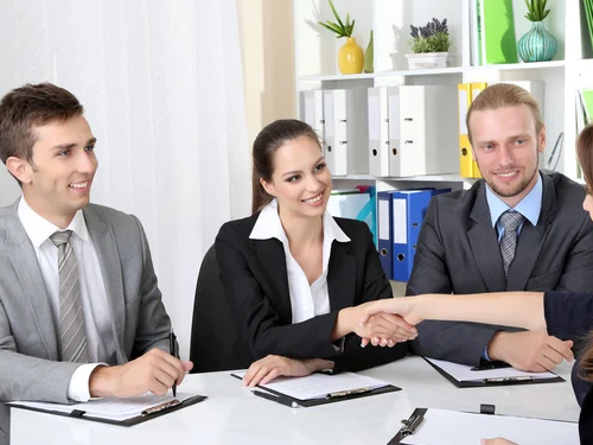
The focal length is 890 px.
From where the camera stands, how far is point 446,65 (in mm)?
3871

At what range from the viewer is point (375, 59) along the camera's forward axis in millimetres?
3990

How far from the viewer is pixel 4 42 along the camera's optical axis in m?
3.34

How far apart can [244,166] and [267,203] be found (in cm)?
141

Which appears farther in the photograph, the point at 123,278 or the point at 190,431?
the point at 123,278

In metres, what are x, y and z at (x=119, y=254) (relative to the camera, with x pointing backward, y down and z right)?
(-2.37, 0.08, -0.47)

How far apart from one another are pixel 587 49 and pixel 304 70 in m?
1.41

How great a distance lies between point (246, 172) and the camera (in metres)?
4.14

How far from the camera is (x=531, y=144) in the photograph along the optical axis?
2.61 meters

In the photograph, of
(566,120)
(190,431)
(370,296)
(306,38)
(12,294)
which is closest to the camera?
(190,431)

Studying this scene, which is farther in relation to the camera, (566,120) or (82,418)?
(566,120)

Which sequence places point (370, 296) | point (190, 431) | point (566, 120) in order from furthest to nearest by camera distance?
point (566, 120), point (370, 296), point (190, 431)

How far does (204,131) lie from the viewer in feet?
13.1

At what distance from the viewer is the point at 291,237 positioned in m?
2.59

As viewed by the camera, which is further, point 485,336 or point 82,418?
point 485,336

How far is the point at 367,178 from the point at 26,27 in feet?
5.13

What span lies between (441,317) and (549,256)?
1.89 ft

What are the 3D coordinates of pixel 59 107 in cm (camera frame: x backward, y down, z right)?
(-230, -30, -61)

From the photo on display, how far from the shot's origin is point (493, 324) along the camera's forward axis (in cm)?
217

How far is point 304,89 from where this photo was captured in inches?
169

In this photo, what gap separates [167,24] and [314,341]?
211 centimetres

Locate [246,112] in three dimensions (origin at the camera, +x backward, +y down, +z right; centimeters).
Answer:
(-429, -53, -24)

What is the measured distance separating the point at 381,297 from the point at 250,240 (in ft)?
1.35
